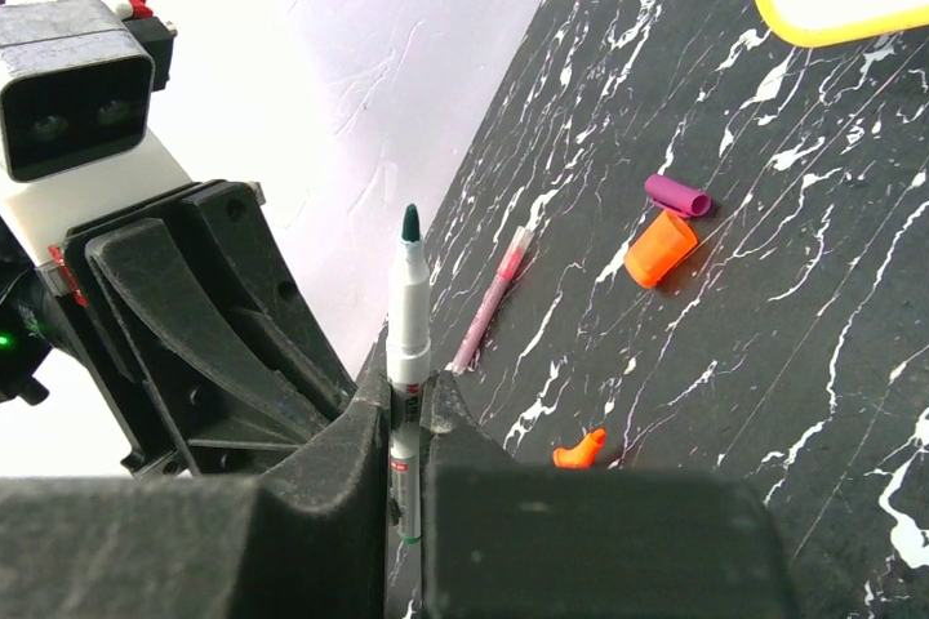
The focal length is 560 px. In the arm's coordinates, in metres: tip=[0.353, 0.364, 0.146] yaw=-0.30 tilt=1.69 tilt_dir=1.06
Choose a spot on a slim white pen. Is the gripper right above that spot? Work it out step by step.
Slim white pen: pixel (410, 303)
Where the gripper would land: (738, 517)
Gap right in the picture ≈ 0.031 m (measured in the arm's xy plane; from this camera angle, the point appears left of the landing spot)
Gap up in the picture ≈ -0.016 m (measured in the arm's xy plane; from this camera angle, the point appears above the landing spot)
Picture right, in the arm's axes = (cos(yaw), sin(yaw)) = (cos(-0.30), sin(-0.30)) = (0.955, -0.296)
Picture up, in the arm's axes = (-sin(yaw), cos(yaw)) = (0.296, 0.955)
Move = gap right × picture right + gap up × picture up = 0.031 × (0.955, -0.296) + (-0.016) × (0.296, 0.955) = (0.025, -0.024) m
Goal = tip + move = (0.353, 0.364) + (0.025, -0.024) = (0.378, 0.340) m
Distance to move = √(0.025² + (-0.024)²) = 0.035 m
Lined up (within 0.02 m)? 0.035 ≥ 0.02, so no
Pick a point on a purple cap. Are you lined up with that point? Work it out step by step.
Purple cap: pixel (678, 199)
Where the gripper would land: (738, 517)
Gap right in the picture ≈ 0.054 m (measured in the arm's xy plane; from this camera angle, the point appears left of the landing spot)
Gap up in the picture ≈ 0.134 m
Picture right, in the arm's axes = (cos(yaw), sin(yaw)) = (cos(-0.30), sin(-0.30)) = (0.955, -0.296)
Picture up, in the arm's axes = (-sin(yaw), cos(yaw)) = (0.296, 0.955)
Move = gap right × picture right + gap up × picture up = 0.054 × (0.955, -0.296) + 0.134 × (0.296, 0.955) = (0.091, 0.112) m
Goal = tip + move = (0.353, 0.364) + (0.091, 0.112) = (0.444, 0.476) m
Distance to move = √(0.091² + 0.112²) = 0.144 m
Lined up (within 0.02 m)? 0.144 ≥ 0.02, so no
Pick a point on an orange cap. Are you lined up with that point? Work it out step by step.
Orange cap: pixel (666, 241)
Where the gripper would land: (738, 517)
Gap right in the picture ≈ 0.039 m (measured in the arm's xy plane; from this camera angle, the point appears left of the landing spot)
Gap up in the picture ≈ 0.116 m
Picture right, in the arm's axes = (cos(yaw), sin(yaw)) = (cos(-0.30), sin(-0.30)) = (0.955, -0.296)
Picture up, in the arm's axes = (-sin(yaw), cos(yaw)) = (0.296, 0.955)
Move = gap right × picture right + gap up × picture up = 0.039 × (0.955, -0.296) + 0.116 × (0.296, 0.955) = (0.072, 0.099) m
Goal = tip + move = (0.353, 0.364) + (0.072, 0.099) = (0.425, 0.463) m
Distance to move = √(0.072² + 0.099²) = 0.122 m
Lined up (within 0.02 m)? 0.122 ≥ 0.02, so no
